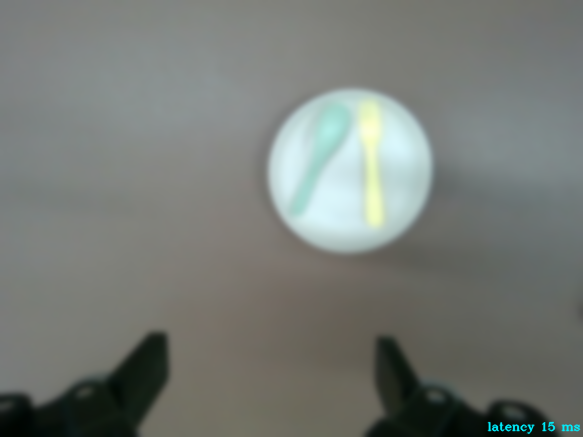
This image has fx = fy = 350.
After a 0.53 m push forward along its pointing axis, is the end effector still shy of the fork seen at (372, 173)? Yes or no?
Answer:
no
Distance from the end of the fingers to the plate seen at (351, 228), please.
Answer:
0.327 m
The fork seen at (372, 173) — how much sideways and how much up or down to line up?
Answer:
0.109 m right, 0.099 m up
